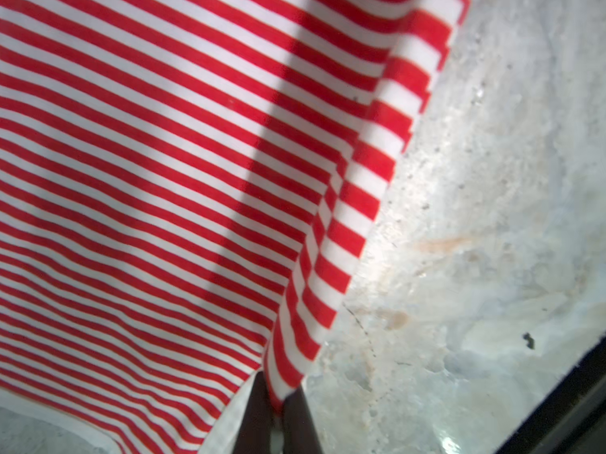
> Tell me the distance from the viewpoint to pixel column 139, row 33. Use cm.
9.9
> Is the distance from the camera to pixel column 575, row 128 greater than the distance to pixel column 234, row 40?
yes
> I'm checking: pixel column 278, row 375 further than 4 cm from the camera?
yes
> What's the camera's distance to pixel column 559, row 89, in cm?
11.8
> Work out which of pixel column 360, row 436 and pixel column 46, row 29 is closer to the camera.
pixel column 46, row 29
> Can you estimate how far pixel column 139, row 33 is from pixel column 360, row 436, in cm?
22.4
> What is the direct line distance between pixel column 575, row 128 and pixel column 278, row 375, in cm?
14.8
